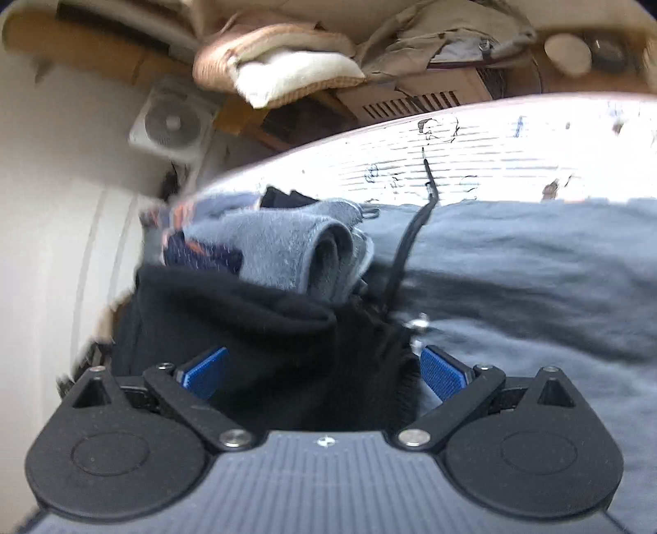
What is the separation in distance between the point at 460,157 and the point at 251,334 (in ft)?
0.99

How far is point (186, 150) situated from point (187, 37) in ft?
1.54

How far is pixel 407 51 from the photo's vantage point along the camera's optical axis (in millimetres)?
552

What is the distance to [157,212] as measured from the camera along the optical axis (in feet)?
3.62

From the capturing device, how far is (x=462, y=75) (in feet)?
1.64

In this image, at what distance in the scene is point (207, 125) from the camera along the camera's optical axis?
3.598 feet

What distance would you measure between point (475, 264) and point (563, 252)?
7.5cm

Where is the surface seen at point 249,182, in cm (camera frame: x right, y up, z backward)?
(-17.6, 21.4, -66.2)

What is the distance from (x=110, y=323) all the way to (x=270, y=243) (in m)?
1.21

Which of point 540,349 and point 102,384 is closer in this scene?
point 102,384

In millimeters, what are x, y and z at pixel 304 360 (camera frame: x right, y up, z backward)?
(-11, -42, -148)

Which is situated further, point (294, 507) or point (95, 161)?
point (95, 161)

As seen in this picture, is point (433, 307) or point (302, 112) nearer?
point (433, 307)

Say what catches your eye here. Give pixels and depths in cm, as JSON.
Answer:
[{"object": "thin black drawcord", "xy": [407, 247], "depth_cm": 27.7}, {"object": "rolled grey-blue terry towel", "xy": [288, 247], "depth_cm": 20.3}]

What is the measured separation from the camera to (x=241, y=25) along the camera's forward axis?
683 millimetres

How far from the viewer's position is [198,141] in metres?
1.09

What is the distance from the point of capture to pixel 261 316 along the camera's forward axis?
15.0cm

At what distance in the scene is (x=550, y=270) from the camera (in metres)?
0.18
